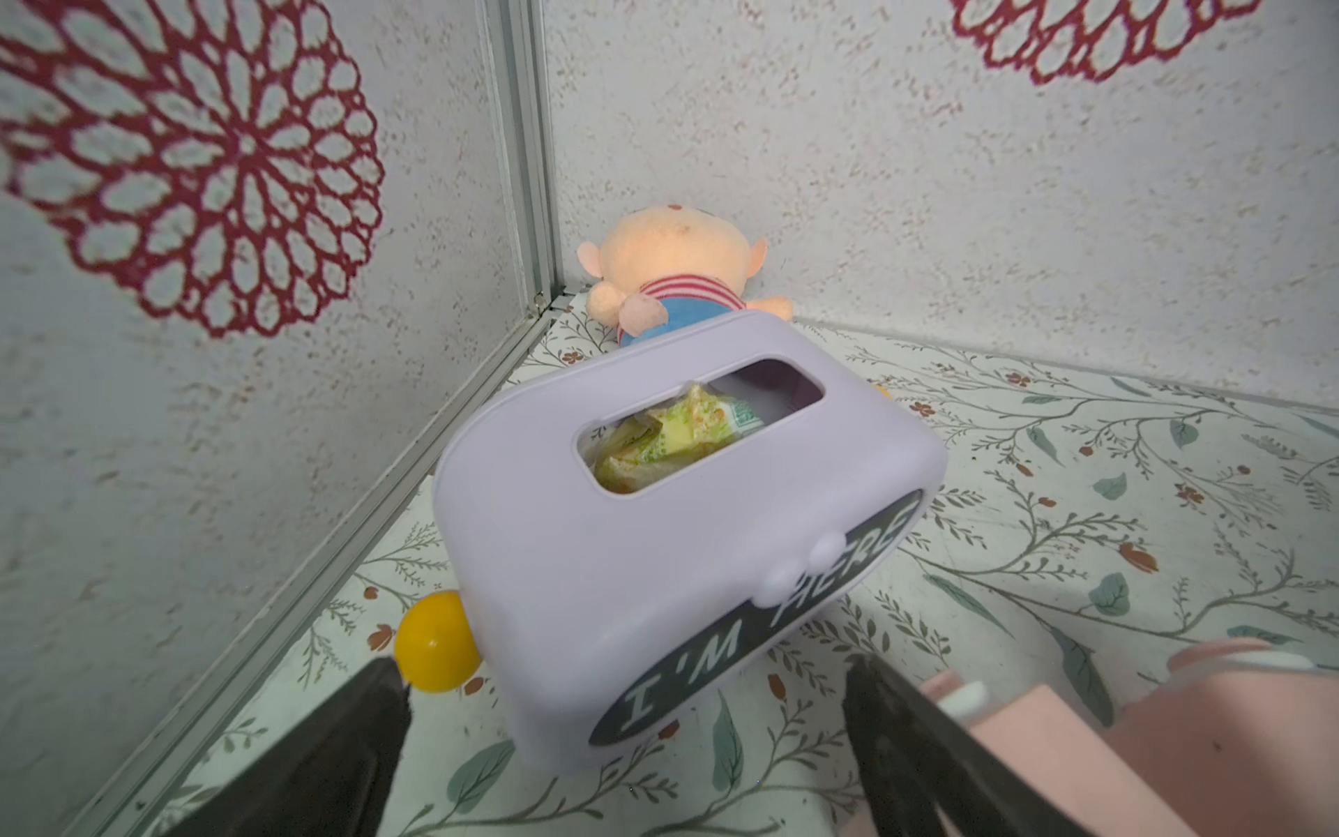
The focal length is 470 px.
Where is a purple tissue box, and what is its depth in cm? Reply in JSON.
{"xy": [653, 522], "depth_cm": 13.2}
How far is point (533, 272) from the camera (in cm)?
45.4
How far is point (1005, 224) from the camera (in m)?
0.355
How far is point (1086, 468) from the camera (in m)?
0.273
